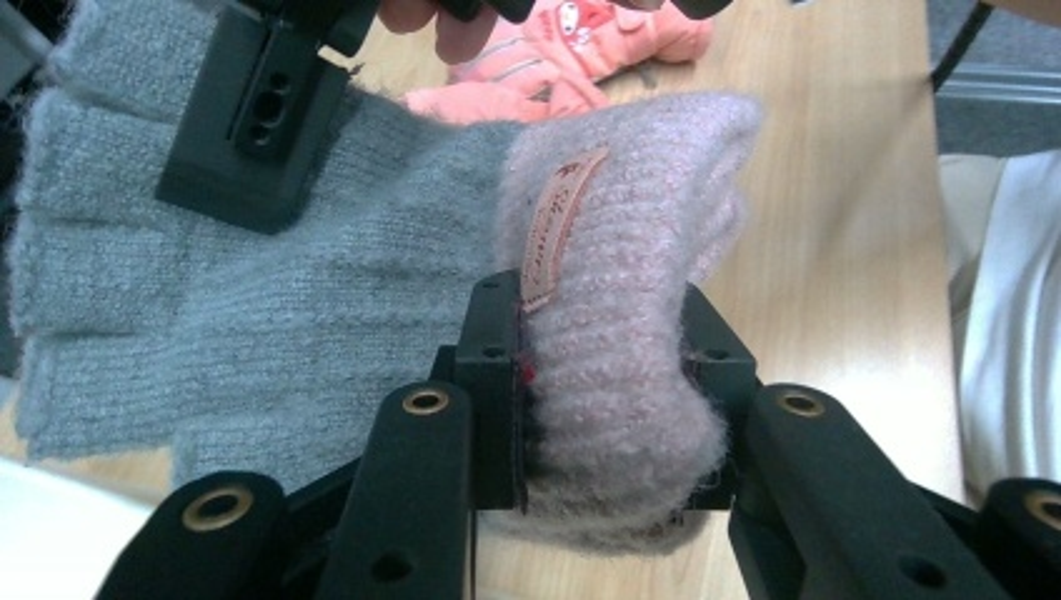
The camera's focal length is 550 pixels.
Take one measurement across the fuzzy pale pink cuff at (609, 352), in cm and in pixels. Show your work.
True size ≈ 8.3 cm
Endpoints: (589, 548), (635, 105)
Apparent size = √((635 − 589)² + (548 − 105)²) = 445 px
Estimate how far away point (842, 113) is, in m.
0.38
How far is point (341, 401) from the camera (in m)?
0.11
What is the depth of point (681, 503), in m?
0.08
